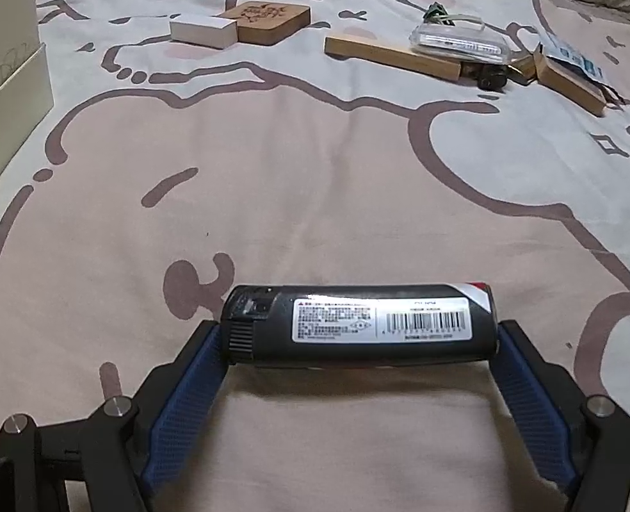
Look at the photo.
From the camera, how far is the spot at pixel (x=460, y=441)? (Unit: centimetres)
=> 10.2cm.
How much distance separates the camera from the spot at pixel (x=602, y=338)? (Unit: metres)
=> 0.119m.
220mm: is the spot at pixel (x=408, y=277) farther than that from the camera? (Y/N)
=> N.
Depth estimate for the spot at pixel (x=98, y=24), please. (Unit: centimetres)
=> 30.3cm.
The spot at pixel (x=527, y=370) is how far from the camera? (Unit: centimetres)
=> 8.1cm.
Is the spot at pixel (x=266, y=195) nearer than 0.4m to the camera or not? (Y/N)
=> Y.
